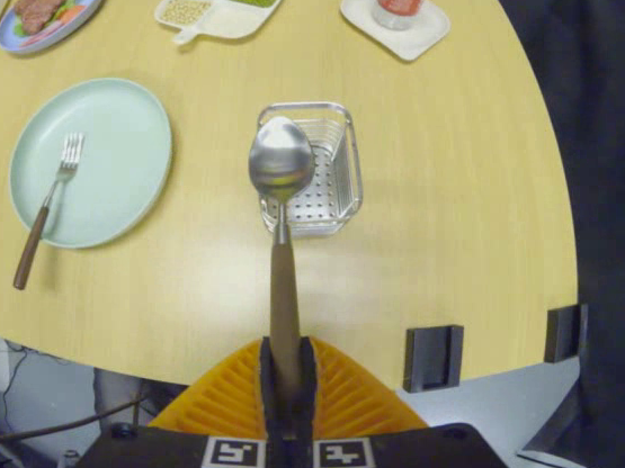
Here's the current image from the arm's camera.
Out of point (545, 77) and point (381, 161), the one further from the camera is point (545, 77).
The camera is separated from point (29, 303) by 11.9 inches.
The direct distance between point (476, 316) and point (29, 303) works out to 18.7 inches.
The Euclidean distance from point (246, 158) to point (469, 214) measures 9.6 inches.
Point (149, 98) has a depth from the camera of 13.1 inches.
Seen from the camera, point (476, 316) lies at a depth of 13.4 inches.
